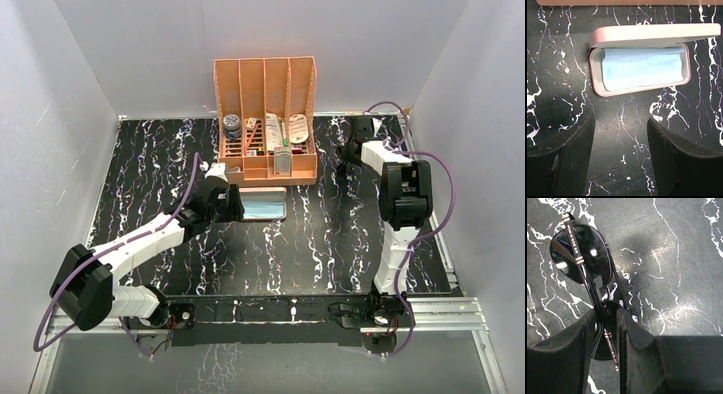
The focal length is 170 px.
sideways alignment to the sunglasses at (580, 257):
left 0.020 metres
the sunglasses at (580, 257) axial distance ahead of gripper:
0.032 metres
